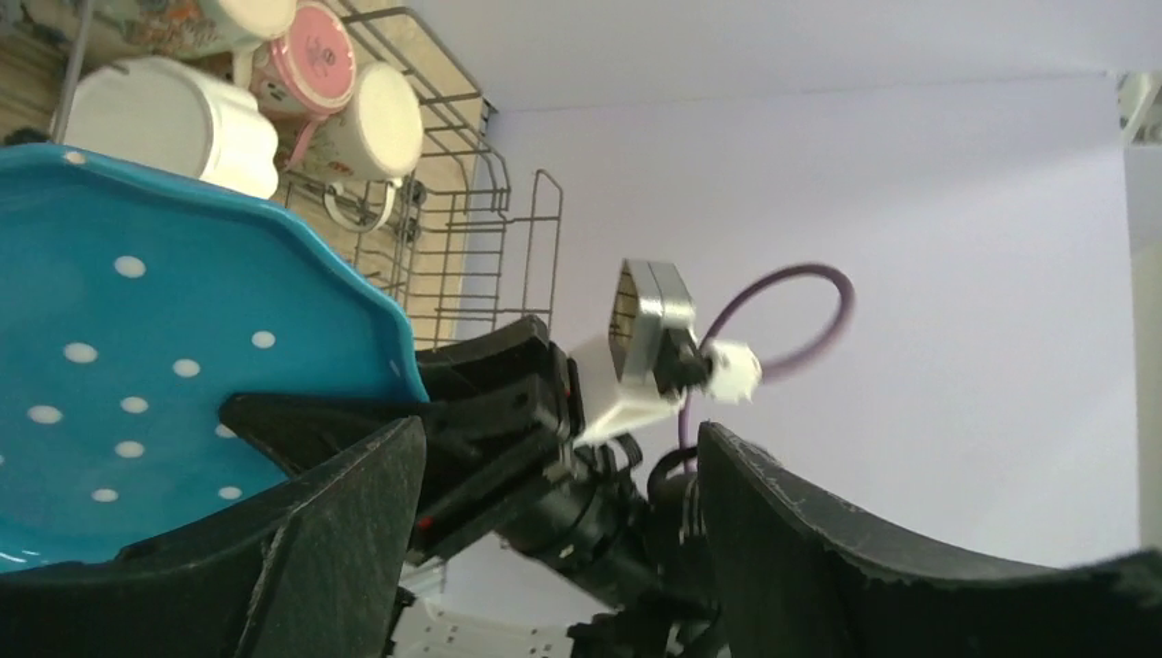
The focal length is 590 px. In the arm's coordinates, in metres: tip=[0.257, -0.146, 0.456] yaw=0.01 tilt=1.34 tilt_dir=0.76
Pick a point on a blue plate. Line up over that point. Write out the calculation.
Blue plate: pixel (182, 300)
Spot straight below the gripper: (93, 382)
Gap right in the picture ~ 0.007 m
Gap up in the picture ~ 0.028 m
Picture right, in the arm's axes = (cos(yaw), sin(yaw)) = (cos(0.01), sin(0.01)) = (1.000, 0.010)
Picture up, in the arm's axes = (-sin(yaw), cos(yaw)) = (-0.010, 1.000)
Move = gap right * picture right + gap up * picture up = 0.007 * (1.000, 0.010) + 0.028 * (-0.010, 1.000) = (0.007, 0.028) m
Target = tip + move = (0.257, -0.146) + (0.007, 0.028) = (0.264, -0.118) m
Length of the move = sqrt(0.007**2 + 0.028**2) = 0.029 m
Lined up already (within 0.02 m)? 0.029 >= 0.02, so no
